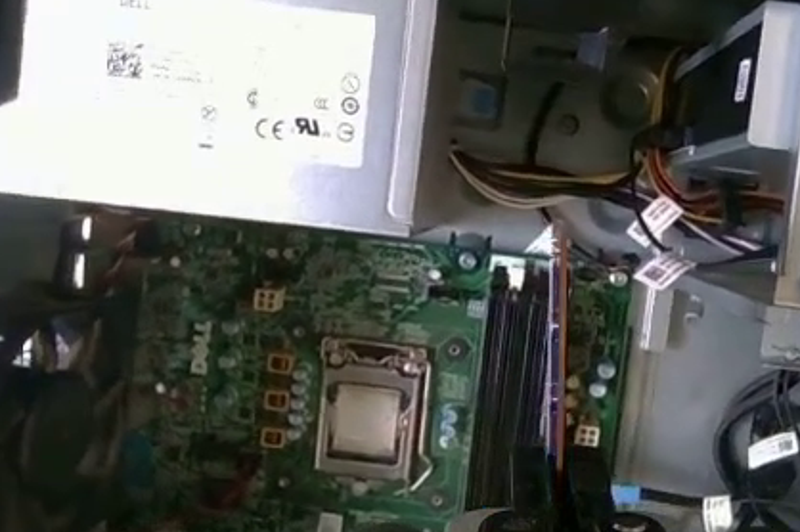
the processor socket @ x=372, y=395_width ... 50 mm.
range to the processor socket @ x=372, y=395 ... 360 mm.
